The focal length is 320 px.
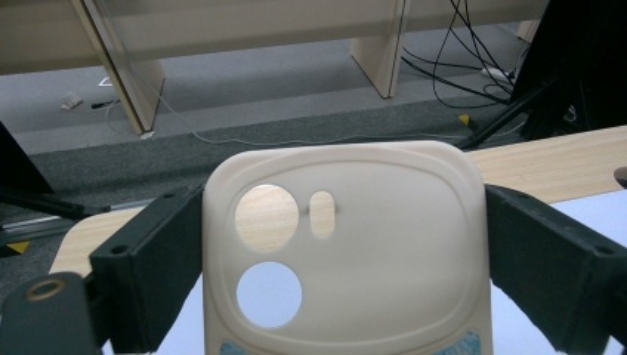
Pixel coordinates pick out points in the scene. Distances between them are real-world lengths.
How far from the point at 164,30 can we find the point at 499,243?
1.415 metres

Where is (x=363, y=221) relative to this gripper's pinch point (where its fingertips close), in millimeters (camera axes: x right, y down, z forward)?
(5, 5, -20)

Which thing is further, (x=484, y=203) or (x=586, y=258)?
(x=484, y=203)

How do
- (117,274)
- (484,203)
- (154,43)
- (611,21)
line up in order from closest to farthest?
1. (117,274)
2. (484,203)
3. (611,21)
4. (154,43)

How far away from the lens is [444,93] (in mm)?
1648

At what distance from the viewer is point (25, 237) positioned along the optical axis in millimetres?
1102

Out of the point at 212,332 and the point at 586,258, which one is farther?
the point at 212,332

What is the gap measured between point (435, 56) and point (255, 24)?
44.54 inches

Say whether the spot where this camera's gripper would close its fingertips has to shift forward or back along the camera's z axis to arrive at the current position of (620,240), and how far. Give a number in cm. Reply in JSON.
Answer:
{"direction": "forward", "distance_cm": 13.6}

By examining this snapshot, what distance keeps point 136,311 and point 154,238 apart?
1.5 cm

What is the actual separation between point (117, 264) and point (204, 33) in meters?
1.398

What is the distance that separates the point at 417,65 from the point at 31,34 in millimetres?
1767

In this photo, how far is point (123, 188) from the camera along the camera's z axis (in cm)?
124.3

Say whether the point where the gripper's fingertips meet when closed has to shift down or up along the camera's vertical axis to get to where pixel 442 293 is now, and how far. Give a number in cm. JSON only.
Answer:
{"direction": "down", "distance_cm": 2.6}

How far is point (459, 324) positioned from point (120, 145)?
160.9 centimetres

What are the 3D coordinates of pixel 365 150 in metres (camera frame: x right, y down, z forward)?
(0.015, -0.008, 0.092)

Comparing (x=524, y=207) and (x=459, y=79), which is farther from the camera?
(x=459, y=79)

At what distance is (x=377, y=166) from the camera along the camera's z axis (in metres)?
0.092

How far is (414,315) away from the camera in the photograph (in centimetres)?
9.2

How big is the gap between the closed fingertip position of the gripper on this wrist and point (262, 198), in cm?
20.9

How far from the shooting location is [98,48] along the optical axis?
1180 mm

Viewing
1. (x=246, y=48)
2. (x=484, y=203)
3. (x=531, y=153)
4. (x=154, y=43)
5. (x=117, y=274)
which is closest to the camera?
(x=117, y=274)

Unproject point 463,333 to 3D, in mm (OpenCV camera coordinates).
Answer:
(44, 45, 93)

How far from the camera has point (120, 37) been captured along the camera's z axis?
120.2cm

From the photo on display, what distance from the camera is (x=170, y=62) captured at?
1.996 metres

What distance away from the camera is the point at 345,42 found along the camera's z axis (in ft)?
7.125

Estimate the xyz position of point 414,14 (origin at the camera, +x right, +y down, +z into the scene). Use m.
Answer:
(0.432, -0.697, 1.355)
